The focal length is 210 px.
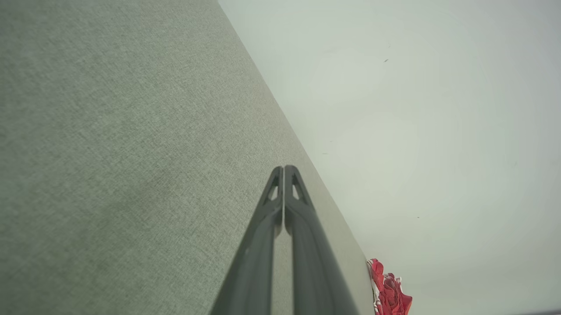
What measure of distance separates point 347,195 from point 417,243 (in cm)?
39.4

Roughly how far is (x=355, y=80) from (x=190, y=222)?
0.553 m

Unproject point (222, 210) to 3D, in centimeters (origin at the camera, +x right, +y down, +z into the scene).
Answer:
(-6.0, 4.6, 22.1)

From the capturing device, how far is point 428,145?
64.3cm

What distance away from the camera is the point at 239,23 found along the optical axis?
51.8 cm

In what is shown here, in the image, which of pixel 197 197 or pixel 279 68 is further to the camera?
pixel 279 68

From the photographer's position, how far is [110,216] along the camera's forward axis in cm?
13.6

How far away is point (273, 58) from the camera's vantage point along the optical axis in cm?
55.7

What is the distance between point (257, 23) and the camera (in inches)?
20.39

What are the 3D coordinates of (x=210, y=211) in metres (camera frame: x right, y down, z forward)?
(-0.068, 0.043, 0.207)

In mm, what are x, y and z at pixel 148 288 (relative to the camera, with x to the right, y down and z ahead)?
(-90, 84, 141)

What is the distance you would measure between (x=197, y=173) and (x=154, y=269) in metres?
0.091

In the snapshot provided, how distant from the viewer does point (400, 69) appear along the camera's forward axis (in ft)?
1.795

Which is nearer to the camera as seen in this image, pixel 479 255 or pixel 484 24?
pixel 484 24

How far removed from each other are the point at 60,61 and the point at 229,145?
16.6cm

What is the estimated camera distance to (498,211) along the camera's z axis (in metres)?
0.655

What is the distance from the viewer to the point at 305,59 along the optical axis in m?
0.552

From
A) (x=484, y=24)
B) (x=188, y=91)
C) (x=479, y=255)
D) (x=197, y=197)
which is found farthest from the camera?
(x=479, y=255)

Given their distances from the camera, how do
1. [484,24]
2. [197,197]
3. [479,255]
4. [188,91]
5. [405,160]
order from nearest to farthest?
[197,197] < [188,91] < [484,24] < [405,160] < [479,255]

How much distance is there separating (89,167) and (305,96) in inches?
21.40

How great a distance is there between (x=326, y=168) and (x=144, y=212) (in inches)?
24.20

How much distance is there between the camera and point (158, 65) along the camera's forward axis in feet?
0.701

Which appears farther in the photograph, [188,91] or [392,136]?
[392,136]
